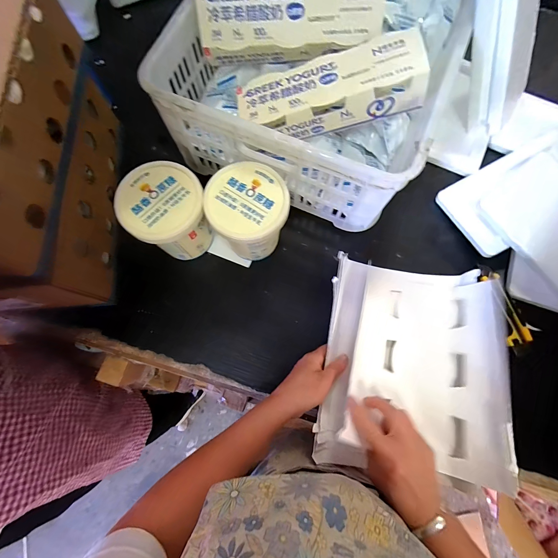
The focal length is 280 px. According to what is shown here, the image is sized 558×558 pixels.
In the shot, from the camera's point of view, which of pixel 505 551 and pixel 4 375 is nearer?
pixel 4 375

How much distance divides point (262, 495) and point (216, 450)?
0.297ft

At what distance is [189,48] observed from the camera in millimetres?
443

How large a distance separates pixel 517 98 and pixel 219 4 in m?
0.591

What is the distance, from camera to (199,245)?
0.459m

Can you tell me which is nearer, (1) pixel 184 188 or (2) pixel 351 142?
(1) pixel 184 188

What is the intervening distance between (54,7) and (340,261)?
0.524 meters

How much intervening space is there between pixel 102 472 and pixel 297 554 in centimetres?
54.8

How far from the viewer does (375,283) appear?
1.597 feet

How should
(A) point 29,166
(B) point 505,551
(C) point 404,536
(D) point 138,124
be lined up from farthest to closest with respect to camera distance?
1. (B) point 505,551
2. (D) point 138,124
3. (A) point 29,166
4. (C) point 404,536

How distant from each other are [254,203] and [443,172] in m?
0.405

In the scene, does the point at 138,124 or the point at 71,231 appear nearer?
the point at 71,231

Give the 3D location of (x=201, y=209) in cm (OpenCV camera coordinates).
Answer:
(-10.6, -9.6, 38.2)

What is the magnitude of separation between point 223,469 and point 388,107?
543 mm

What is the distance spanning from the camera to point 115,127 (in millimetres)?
515

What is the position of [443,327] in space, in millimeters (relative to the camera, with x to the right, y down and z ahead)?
(266, 78, 450)

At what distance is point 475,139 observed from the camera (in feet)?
1.786

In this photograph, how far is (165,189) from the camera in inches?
15.19

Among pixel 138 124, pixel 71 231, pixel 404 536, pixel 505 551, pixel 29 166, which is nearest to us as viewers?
pixel 404 536

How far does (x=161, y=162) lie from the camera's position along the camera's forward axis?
396mm

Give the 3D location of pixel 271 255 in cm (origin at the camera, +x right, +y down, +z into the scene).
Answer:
(-1.3, -4.2, 50.7)

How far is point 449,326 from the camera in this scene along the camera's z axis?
447mm

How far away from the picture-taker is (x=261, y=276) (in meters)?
0.509
